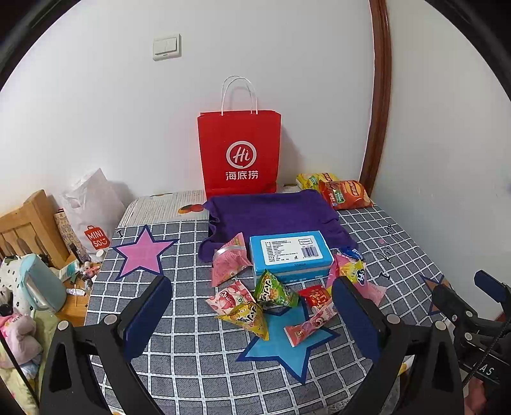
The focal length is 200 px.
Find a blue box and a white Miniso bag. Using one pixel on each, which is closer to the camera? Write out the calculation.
Blue box: pixel (300, 255), depth ≈ 35.8 cm
White Miniso bag: pixel (95, 209), depth ≈ 47.4 cm
Compare the depths: 35.8 < 47.4
Answer: blue box
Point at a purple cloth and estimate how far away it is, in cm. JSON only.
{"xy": [270, 214], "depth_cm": 55.6}
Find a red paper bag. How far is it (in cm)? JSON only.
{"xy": [240, 143], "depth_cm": 50.1}
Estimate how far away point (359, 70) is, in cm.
50.1
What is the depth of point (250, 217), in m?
0.539
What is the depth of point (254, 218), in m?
0.537
